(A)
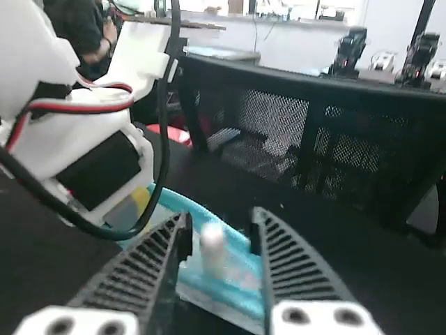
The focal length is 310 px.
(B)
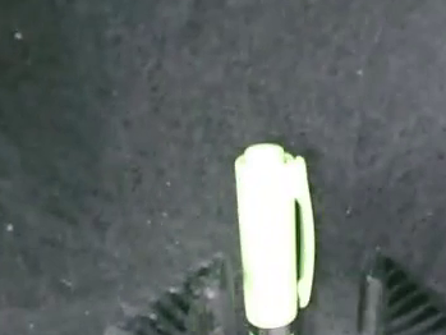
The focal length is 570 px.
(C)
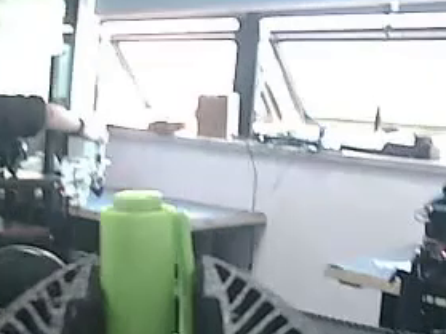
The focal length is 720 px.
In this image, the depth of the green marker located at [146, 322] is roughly 13 centimetres.
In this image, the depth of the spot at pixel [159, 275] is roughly 13 centimetres.
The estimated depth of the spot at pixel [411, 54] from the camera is 259 centimetres.
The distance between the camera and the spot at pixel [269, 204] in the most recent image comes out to 294 centimetres.
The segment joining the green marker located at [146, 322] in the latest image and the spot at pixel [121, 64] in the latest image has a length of 348 centimetres.
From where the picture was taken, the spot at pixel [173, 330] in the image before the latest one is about 11 centimetres away.
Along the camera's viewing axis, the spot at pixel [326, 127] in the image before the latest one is 13 centimetres out.
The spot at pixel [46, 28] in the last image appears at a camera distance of 357 centimetres.
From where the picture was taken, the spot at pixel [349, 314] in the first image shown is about 8 centimetres away.
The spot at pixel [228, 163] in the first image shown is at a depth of 59 centimetres.
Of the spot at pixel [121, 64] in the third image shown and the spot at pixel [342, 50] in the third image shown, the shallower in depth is the spot at pixel [342, 50] in the third image shown.
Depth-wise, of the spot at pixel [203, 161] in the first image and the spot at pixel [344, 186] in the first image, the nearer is the spot at pixel [344, 186] in the first image.
